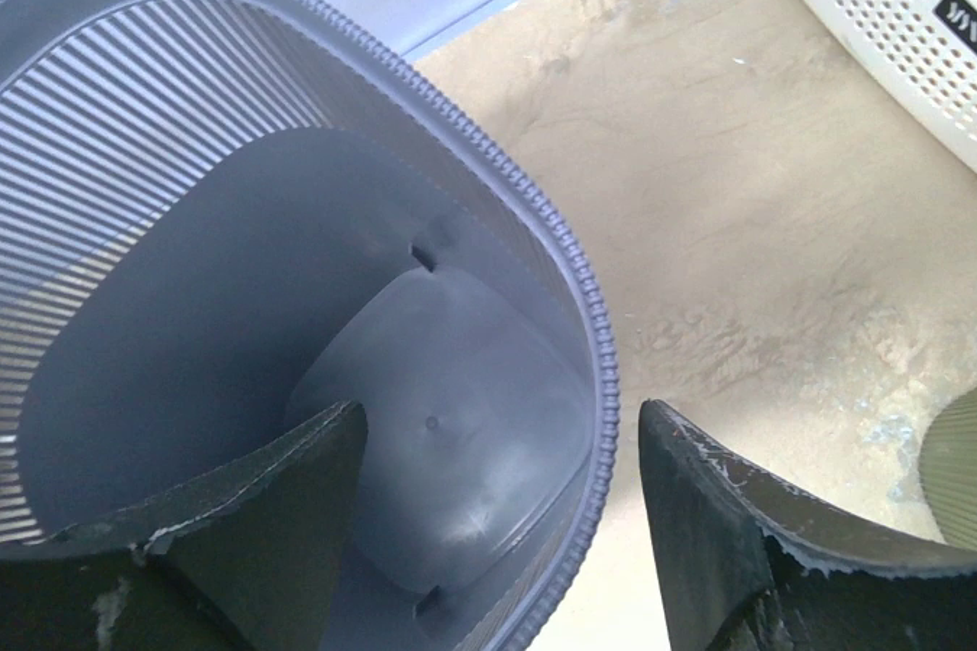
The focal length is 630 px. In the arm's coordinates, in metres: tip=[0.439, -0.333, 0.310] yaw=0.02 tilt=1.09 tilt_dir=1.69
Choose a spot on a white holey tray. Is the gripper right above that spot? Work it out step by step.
White holey tray: at (956, 117)
Spot straight below the gripper: (600, 445)
Gap right in the picture ≈ 0.234 m
Gap up in the picture ≈ 0.200 m
Picture right, in the arm's axes = (cos(yaw), sin(yaw)) = (cos(0.02), sin(0.02)) = (1.000, 0.020)
Picture up, in the arm's axes = (-sin(yaw), cos(yaw)) = (-0.020, 1.000)
Move = gap right × picture right + gap up × picture up = 0.234 × (1.000, 0.020) + 0.200 × (-0.020, 1.000) = (0.230, 0.205) m
Target = tip + move = (0.439, -0.333) + (0.230, 0.205) = (0.669, -0.128) m
Length of the move = √(0.230² + 0.205²) = 0.308 m
Lined up (within 0.02 m)? 0.308 ≥ 0.02, so no
